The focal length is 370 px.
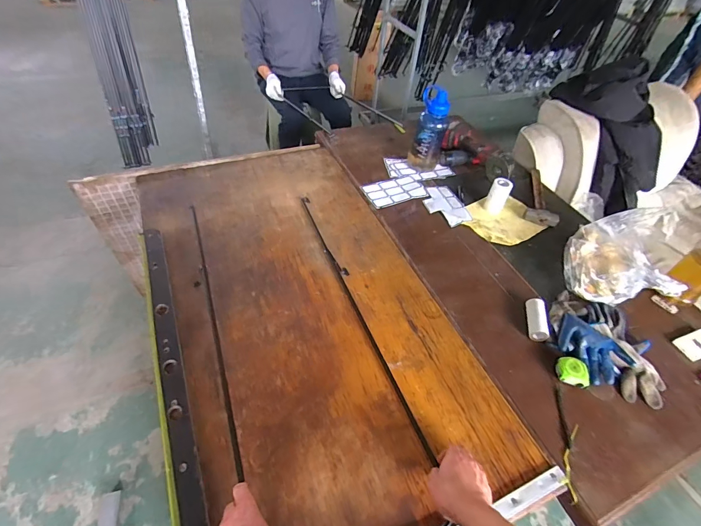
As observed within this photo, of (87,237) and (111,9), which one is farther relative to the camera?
(87,237)

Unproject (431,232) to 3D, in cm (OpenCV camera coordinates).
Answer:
(24.3, -9.1, 110.8)

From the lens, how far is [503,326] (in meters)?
0.89

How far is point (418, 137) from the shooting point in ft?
4.19

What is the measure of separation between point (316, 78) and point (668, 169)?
1.85m

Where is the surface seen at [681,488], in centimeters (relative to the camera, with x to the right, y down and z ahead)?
(123.7, 84.4, 138.6)

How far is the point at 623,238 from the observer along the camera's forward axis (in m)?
0.99

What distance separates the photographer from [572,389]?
781mm

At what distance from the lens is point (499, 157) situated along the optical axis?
1210mm

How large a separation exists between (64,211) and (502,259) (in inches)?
87.60

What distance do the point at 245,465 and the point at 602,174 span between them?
5.005 feet

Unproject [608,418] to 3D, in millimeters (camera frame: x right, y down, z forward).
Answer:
(522, 314, 748)

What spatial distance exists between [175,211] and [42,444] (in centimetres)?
100.5

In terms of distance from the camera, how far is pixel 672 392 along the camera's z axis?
79.3 centimetres

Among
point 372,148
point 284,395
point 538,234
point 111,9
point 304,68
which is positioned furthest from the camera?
point 304,68

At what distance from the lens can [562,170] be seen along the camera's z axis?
4.731 feet

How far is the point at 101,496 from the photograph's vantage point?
1198 millimetres

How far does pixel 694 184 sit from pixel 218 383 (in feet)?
7.49

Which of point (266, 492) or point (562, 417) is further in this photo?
point (562, 417)

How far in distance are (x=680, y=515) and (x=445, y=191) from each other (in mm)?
1445

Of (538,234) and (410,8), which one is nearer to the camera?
(538,234)

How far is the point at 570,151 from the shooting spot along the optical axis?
4.631 feet

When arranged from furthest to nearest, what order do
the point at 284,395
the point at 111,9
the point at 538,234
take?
the point at 111,9 → the point at 538,234 → the point at 284,395
